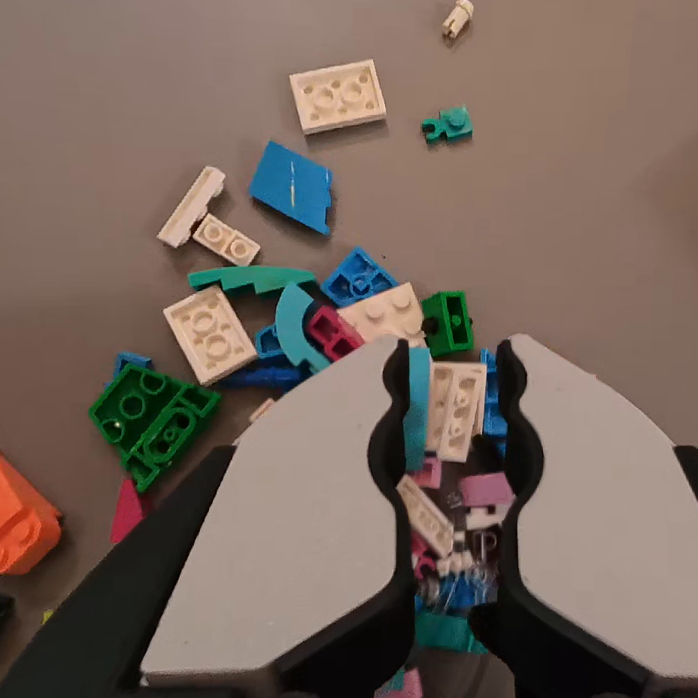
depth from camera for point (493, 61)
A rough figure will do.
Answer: approx. 0.18 m
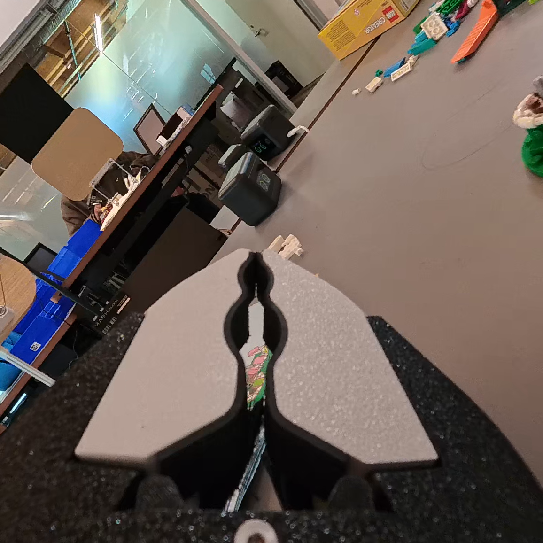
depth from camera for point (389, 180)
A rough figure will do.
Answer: approx. 0.28 m
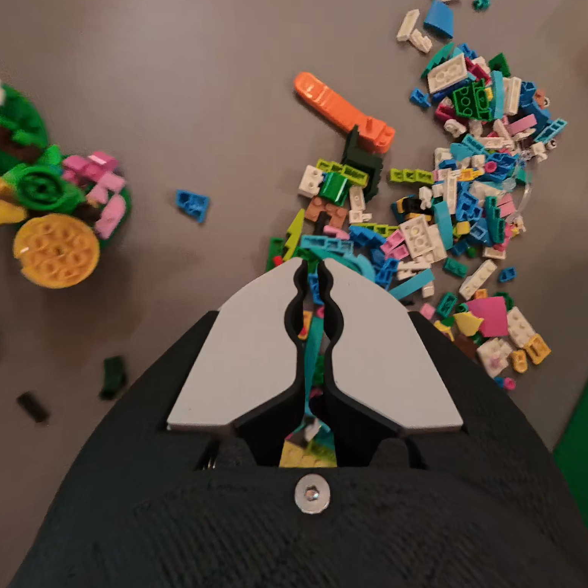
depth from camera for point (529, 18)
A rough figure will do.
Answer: approx. 0.23 m
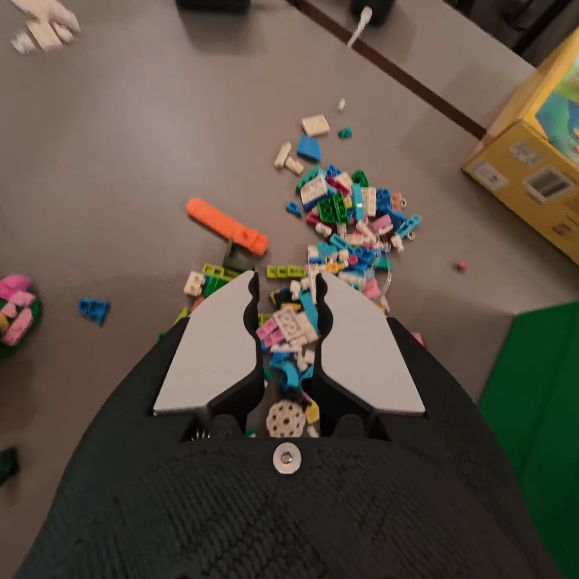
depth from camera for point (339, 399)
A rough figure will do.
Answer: approx. 0.07 m
